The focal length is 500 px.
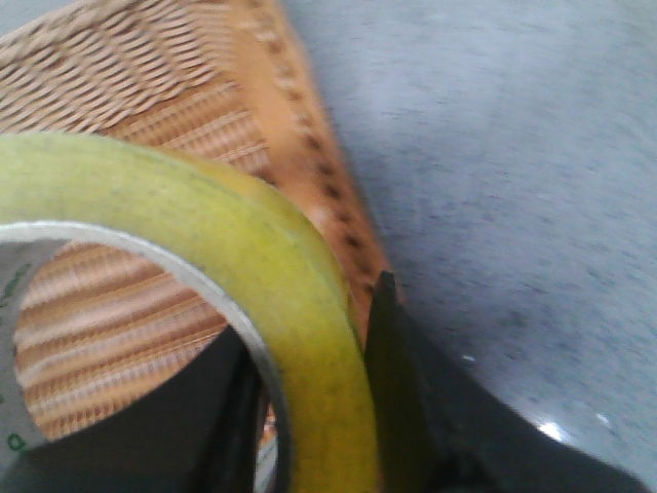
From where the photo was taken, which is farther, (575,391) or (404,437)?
(575,391)

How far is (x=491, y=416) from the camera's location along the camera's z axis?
7.3 cm

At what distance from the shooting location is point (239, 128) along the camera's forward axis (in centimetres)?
28.3

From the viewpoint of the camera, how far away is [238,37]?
0.870ft

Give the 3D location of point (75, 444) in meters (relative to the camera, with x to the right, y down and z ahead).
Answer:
(-0.032, 0.027, 0.063)

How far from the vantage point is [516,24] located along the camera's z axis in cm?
27.8

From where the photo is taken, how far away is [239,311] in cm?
8.7

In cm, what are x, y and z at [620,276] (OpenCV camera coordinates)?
(13.8, 2.5, 24.0)

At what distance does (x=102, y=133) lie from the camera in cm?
30.0

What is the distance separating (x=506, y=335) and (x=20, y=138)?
22.0 cm

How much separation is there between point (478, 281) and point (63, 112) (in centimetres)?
24.1

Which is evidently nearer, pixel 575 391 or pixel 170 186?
pixel 170 186

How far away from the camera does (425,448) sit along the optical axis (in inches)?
2.77

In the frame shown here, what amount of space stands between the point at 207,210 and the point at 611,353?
0.720 ft

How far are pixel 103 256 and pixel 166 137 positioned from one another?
75 millimetres

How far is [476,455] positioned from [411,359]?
1.00 inches

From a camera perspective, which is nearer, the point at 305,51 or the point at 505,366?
the point at 505,366

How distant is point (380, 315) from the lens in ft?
0.362

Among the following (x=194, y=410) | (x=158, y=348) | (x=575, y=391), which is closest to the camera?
(x=194, y=410)

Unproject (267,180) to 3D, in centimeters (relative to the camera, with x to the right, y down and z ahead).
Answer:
(-3.4, -2.4, 27.5)

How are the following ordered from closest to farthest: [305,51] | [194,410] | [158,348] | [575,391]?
1. [194,410]
2. [575,391]
3. [158,348]
4. [305,51]

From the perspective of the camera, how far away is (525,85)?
0.270 metres

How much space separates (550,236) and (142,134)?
0.755 ft
